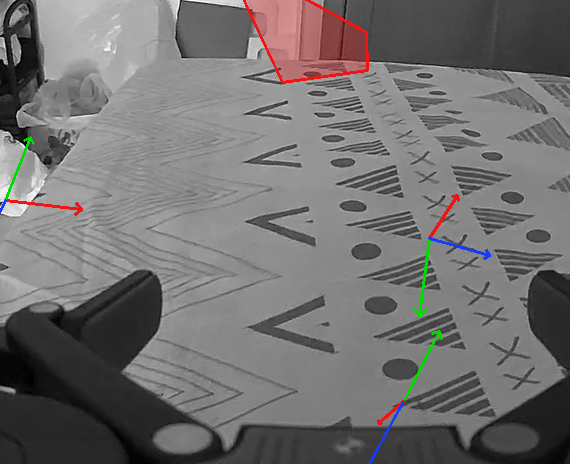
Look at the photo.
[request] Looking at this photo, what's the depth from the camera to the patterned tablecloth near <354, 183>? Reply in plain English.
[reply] The camera is 16.1 in from the patterned tablecloth near <354, 183>.
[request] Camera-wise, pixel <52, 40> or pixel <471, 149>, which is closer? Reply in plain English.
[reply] The nearer one is pixel <471, 149>.
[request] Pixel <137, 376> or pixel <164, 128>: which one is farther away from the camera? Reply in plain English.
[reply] Pixel <164, 128>, it's more distant.
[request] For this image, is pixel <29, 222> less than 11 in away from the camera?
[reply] no
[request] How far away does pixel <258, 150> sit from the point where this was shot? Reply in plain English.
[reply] Depth: 17.5 in.
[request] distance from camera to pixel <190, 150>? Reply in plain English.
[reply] It's 17.4 in away.
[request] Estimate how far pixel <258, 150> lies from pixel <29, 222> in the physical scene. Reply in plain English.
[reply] It comes to 7.4 in.
